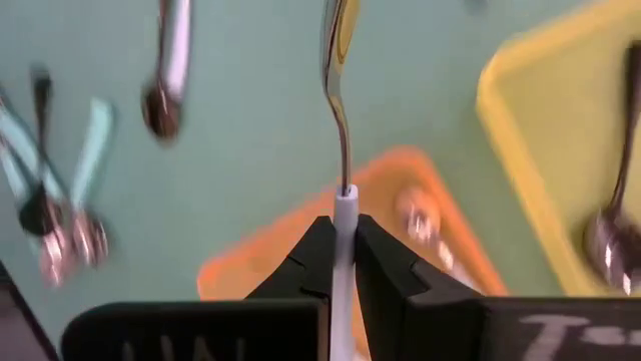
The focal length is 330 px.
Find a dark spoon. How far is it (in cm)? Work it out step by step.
Location: (41, 212)
Endpoints: (40, 68), (40, 237)
Span in pixels = 237 - 68 = 169 px
Real span: about 17.9 cm
Distance from the camera = focal length * real span / span in pixels = 330 * 17.9 / 169 = 35.0 cm
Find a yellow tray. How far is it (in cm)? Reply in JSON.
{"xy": [551, 83], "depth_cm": 23.3}
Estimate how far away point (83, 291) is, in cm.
34.5
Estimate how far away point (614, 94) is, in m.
0.224
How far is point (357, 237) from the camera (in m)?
0.093
